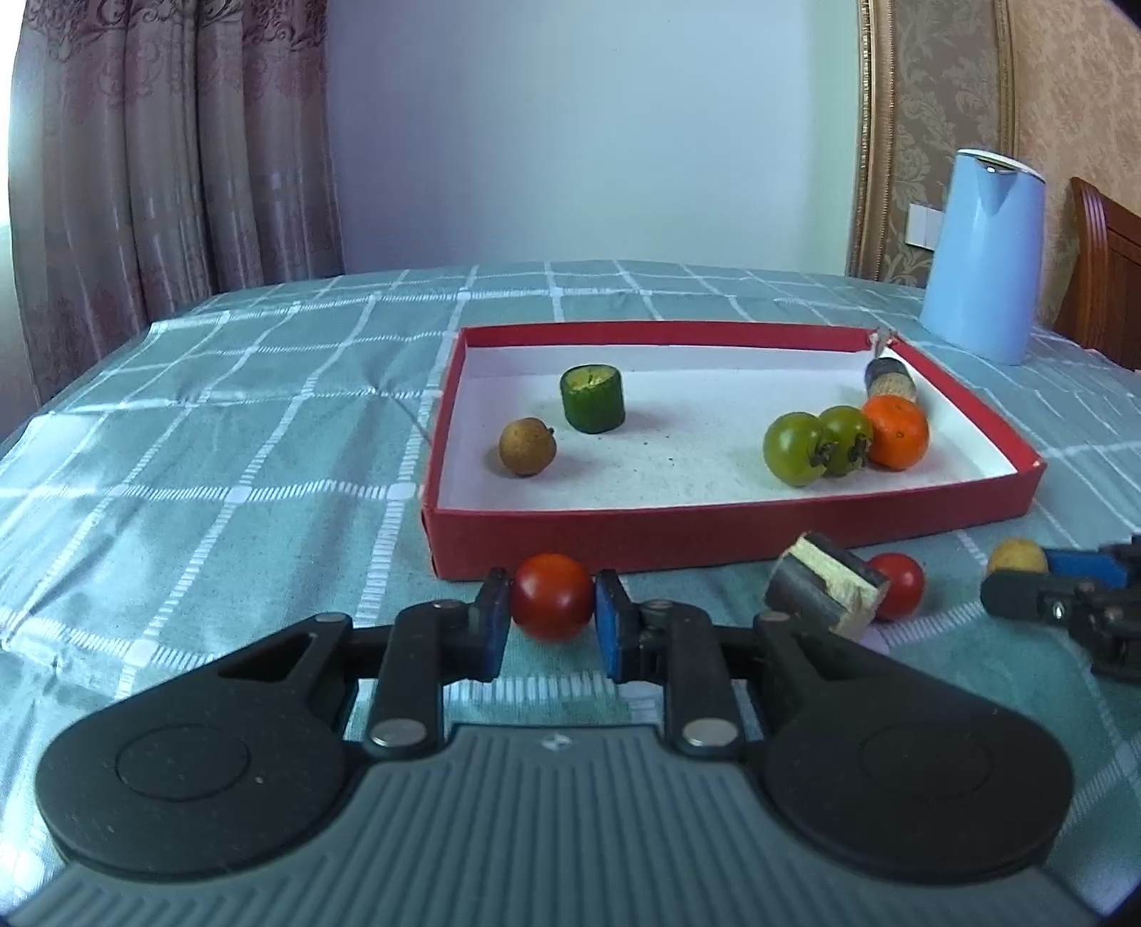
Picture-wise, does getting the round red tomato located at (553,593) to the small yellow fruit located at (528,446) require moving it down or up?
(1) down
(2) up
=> 2
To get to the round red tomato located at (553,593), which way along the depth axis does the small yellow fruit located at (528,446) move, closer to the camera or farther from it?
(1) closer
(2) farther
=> 1
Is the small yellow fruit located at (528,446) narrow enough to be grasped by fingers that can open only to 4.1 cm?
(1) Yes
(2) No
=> 1
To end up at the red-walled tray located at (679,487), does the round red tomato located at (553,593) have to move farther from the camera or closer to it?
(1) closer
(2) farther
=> 2
